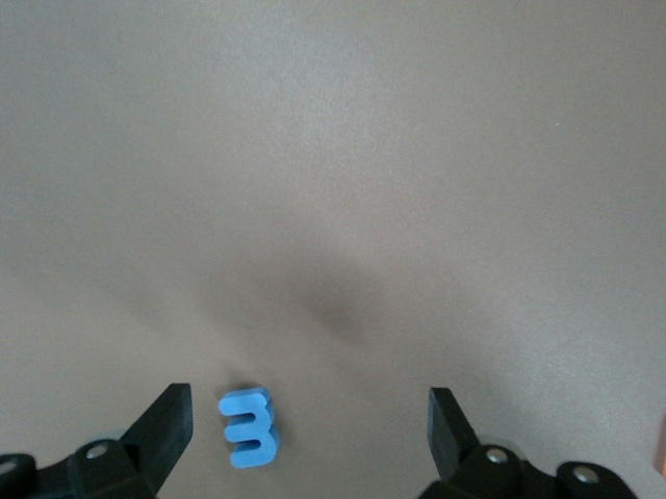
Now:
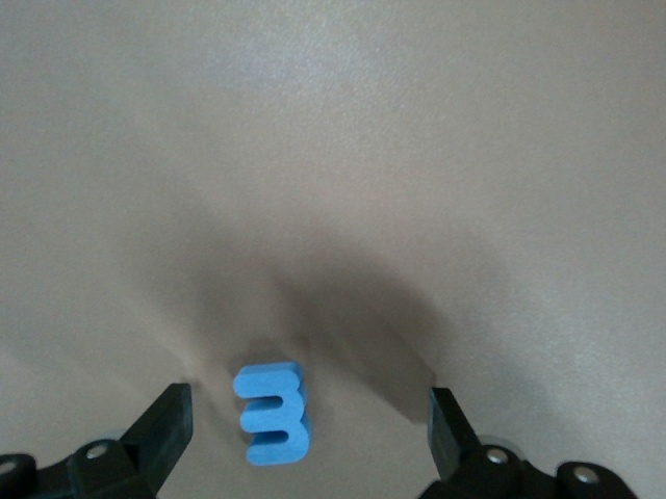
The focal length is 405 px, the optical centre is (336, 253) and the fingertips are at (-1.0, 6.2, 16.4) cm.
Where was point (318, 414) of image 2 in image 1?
[283, 426]
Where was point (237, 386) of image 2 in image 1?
[222, 407]
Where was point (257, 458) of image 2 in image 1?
[238, 462]
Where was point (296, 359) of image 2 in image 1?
[263, 384]
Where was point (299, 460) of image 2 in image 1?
[269, 462]
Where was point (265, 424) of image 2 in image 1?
[243, 435]
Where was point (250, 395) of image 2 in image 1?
[231, 413]
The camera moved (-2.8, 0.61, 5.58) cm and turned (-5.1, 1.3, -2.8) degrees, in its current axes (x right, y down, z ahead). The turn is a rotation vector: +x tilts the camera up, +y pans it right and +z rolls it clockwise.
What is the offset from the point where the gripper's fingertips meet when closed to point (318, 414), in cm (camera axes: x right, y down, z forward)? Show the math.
Same point in image 1: (283, 426)
Lens distortion: small
With the camera's turn undone = (283, 426) rotated by (5.1, -1.3, 2.8) degrees = (268, 382)
Parallax in x = 268 - 318 = -50 px
Pixels from centre = 268 - 336 = -68 px
Depth = (focal length * move right - pixels from centre * move ahead) / parallax = (405 * (-2.8) - (-68) * 5.58) / (-50) = (-1134 - (-379.44)) / (-50) = -754.56 / (-50) = 15.1 cm
Right of the camera = (x - centre x) * depth / focal length = (318 - 336) * 15.1 / 405 = -0.7 cm
Down from the camera = (y - centre y) * depth / focal length = (414 - 253) * 15.1 / 405 = 6.0 cm
Offset = (right, down, depth) - fingertips = (-0.7, 6.0, 15.1) - (-1.0, 6.2, 16.4) = (0.3, -0.2, -1.3) cm
Is that point where the fingertips would close? yes
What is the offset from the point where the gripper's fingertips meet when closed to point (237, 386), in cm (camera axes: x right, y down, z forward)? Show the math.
Same point in image 1: (222, 407)
Lens distortion: small
With the camera's turn undone = (222, 407) rotated by (5.1, -1.3, 2.8) degrees = (209, 362)
Parallax in x = 209 - 237 = -28 px
Pixels from centre = 209 - 336 = -127 px
Depth = (focal length * move right - pixels from centre * move ahead) / parallax = (405 * (-2.8) - (-127) * 5.58) / (-28) = (-1134 - (-708.66)) / (-28) = -425.34 / (-28) = 15.2 cm
Right of the camera = (x - centre x) * depth / focal length = (237 - 336) * 15.2 / 405 = -3.7 cm
Down from the camera = (y - centre y) * depth / focal length = (386 - 253) * 15.2 / 405 = 5.0 cm
Offset = (right, down, depth) - fingertips = (-3.7, 5.0, 15.2) - (-1.0, 6.2, 16.4) = (-2.7, -1.2, -1.2) cm
Is that point where the fingertips would close? maybe
